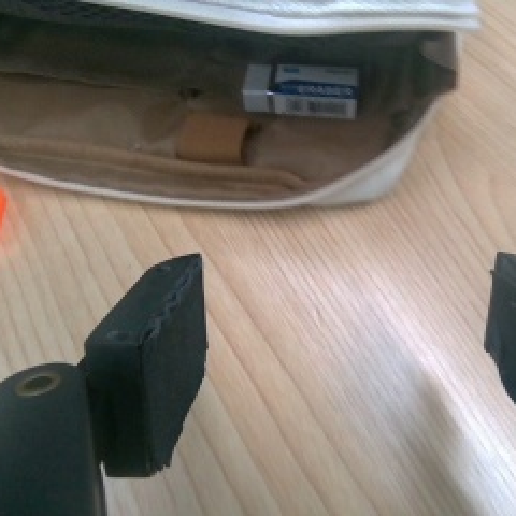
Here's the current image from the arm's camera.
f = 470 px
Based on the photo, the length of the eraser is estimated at 0.044 meters.
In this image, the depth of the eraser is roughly 0.175 meters.
